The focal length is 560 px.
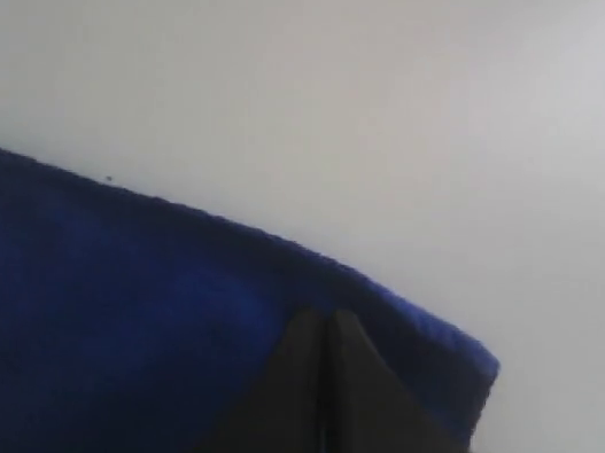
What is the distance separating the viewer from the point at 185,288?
0.144m

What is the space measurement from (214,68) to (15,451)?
0.348 ft

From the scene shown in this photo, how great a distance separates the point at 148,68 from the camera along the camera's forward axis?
0.153 metres

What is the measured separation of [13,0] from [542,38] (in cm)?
15.4

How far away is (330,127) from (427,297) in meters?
0.056

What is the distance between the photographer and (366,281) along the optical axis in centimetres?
15.3

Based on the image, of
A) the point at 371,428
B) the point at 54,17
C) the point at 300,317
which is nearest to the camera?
the point at 371,428

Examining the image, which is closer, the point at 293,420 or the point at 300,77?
the point at 293,420

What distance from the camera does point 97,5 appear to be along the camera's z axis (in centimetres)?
15.2

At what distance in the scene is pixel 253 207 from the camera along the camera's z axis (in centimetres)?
15.4

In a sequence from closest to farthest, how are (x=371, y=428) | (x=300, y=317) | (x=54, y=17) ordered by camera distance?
(x=371, y=428) → (x=300, y=317) → (x=54, y=17)

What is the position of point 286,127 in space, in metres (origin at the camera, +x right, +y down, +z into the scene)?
(-0.005, -0.028, 0.158)

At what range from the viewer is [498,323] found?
0.540 feet

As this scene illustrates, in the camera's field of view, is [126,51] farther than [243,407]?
Yes

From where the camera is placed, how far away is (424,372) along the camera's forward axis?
0.152 meters

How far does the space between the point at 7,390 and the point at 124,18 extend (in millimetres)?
98

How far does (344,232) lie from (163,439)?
7.0 centimetres

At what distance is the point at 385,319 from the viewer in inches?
5.92

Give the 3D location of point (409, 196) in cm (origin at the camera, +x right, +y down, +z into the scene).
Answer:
(3.1, -0.9, 16.3)

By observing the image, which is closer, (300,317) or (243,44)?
(300,317)

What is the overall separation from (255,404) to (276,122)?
9.4cm

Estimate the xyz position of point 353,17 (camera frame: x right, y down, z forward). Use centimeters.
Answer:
(1.5, -6.2, 16.5)

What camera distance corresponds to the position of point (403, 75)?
0.167m
